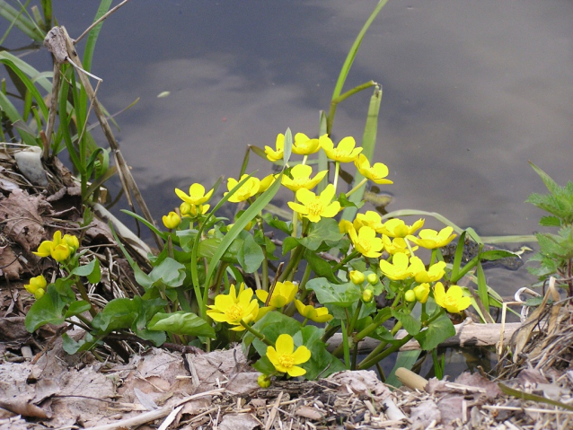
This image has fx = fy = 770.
the blade of grass at 242,226 est. width (centimeters)	0.8
est. length of the yellow flower at 316,204 (centimeters)	3.7
lens-to-wooden log distance (centimeters)	64.5
the wooden log actual length (centimeters)	16.1
